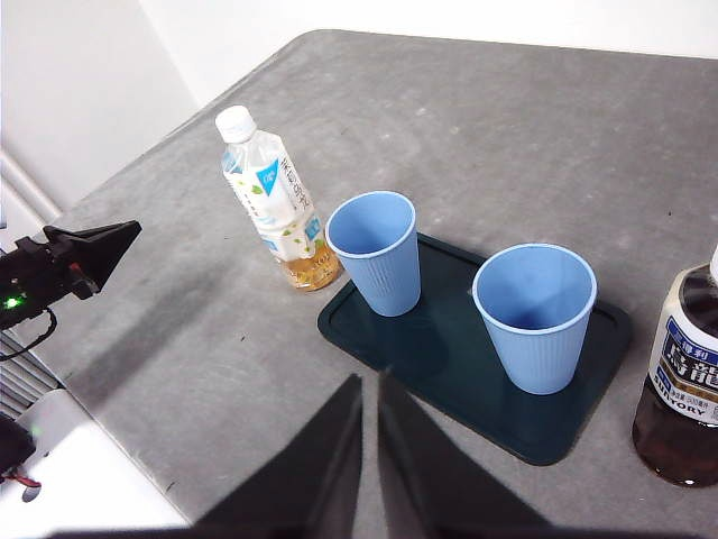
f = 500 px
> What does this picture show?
Two blue cups on a dark tray, with a drink bottle on either side and black robot parts at the left edge.
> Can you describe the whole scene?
Two empty light blue cups stand on a dark tray. A bottle with a white cap and pale label is to the left, and a dark brown bottle with a Suntory label is partly cut off at the right. Black mechanical parts, one with a green light, reach in from the left.
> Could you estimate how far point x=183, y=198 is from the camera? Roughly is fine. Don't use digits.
twenty-nine inches
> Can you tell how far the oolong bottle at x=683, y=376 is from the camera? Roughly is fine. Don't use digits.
ten inches
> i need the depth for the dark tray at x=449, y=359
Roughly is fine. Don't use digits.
eighteen inches
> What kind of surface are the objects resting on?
They are on a plain grey tabletop.
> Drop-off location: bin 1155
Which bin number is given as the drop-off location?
Bin 1155
